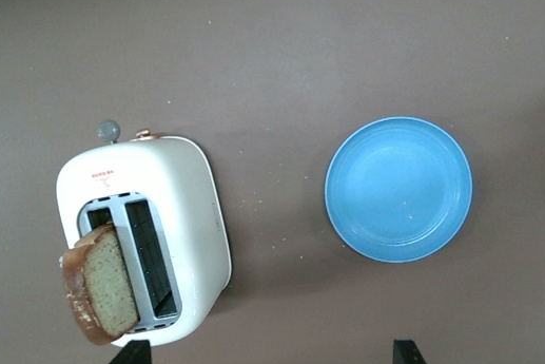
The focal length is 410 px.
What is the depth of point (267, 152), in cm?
57.0
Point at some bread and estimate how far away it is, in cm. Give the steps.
Pixel: (98, 286)
Opposite edges: (84, 238), (112, 339)
Size in the image = √((112 - 84)² + (339 - 238)²) = 105 px
Physical size ≈ 10.0 cm
Distance = focal length × physical size / size in the image = 410 × 10.0 / 105 = 39.0 cm
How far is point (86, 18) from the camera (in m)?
0.55
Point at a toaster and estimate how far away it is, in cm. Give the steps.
Pixel: (150, 184)
Opposite edges: (122, 141), (172, 341)
Size in the image = √((172 - 122)² + (341 - 141)²) = 206 px
Physical size ≈ 21.9 cm
Distance = focal length × physical size / size in the image = 410 × 21.9 / 206 = 43.6 cm
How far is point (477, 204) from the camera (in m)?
0.58
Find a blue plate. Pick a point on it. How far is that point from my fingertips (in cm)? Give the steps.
Where the fingertips would meet: at (274, 347), depth ≈ 16.4 cm
Blue plate: at (397, 186), depth ≈ 56.8 cm
Ahead = object depth - fingertip depth = 56.8 - 16.4 = 40.4 cm
Right of the fingertips ≈ 14.7 cm
Down from the fingertips ≈ -7.2 cm
Straight-line distance = √(ahead² + right² + down²) = √(40.4² + 14.7² + (-7.2)²) = 43.6 cm
